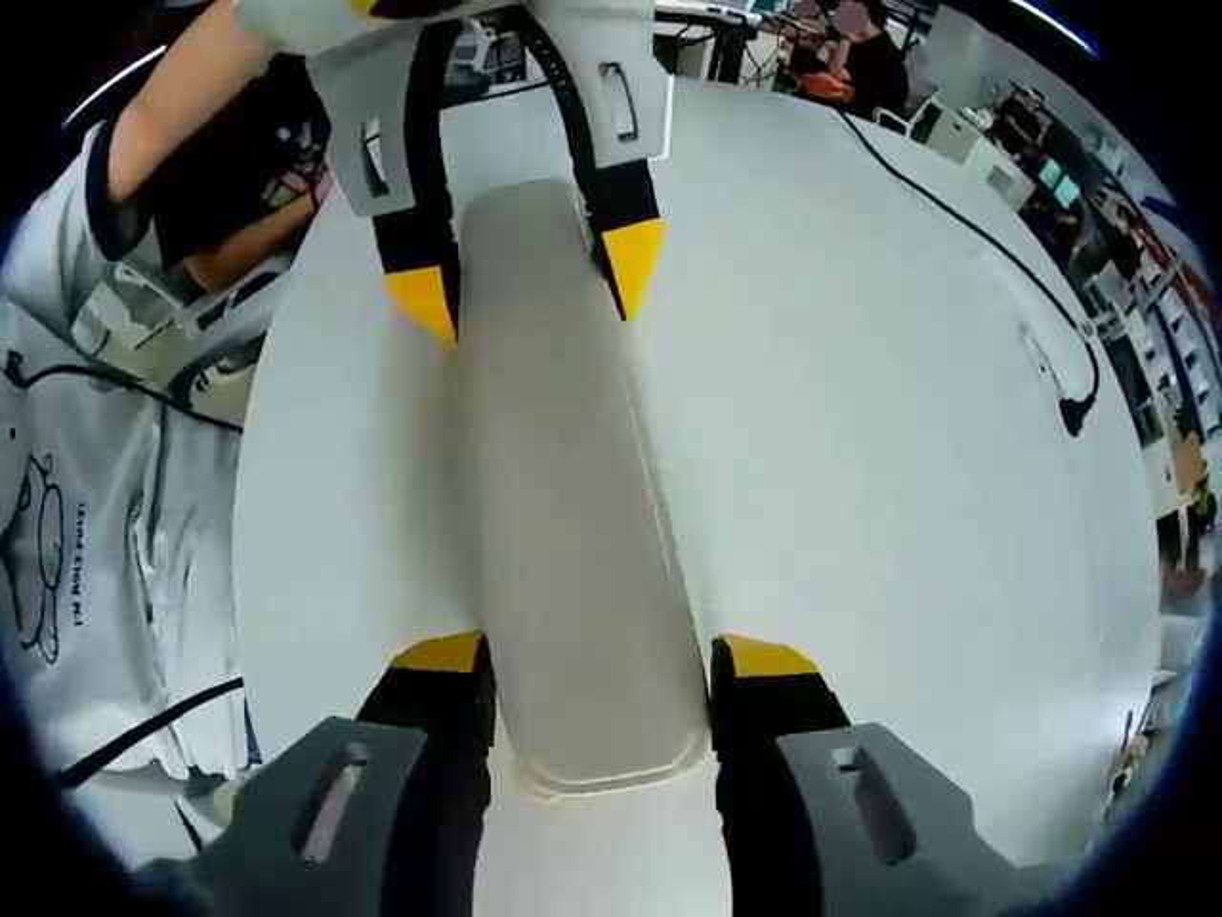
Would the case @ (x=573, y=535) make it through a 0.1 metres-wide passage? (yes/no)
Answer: yes
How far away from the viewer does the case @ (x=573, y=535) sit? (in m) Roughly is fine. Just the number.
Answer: 0.10
